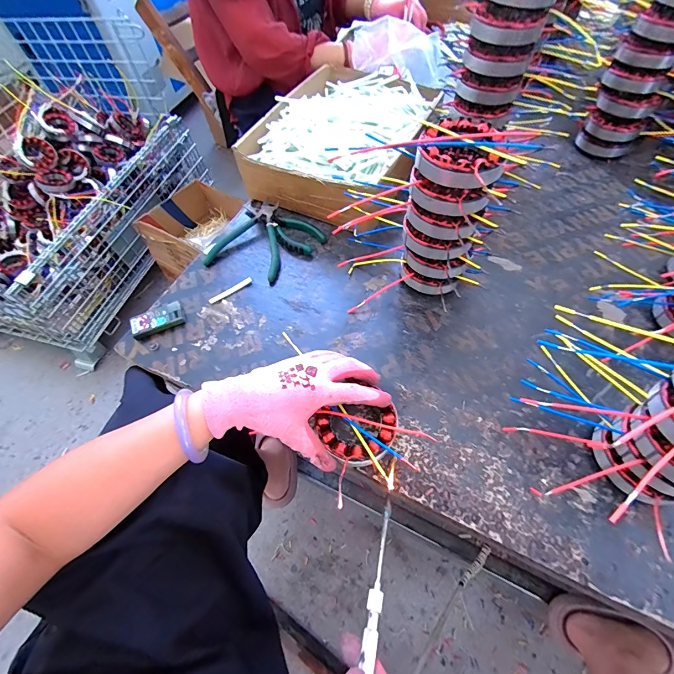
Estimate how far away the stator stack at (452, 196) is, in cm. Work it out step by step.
Edges: (469, 119), (428, 295)
True size ≈ 21.7 cm
Apparent size = √((469 − 428)² + (295 − 119)²) = 181 px
Focal length ≈ 350 px
Distance from the camera = focal length × true size / apparent size = 350 × 21.7 / 181 = 42.0 cm
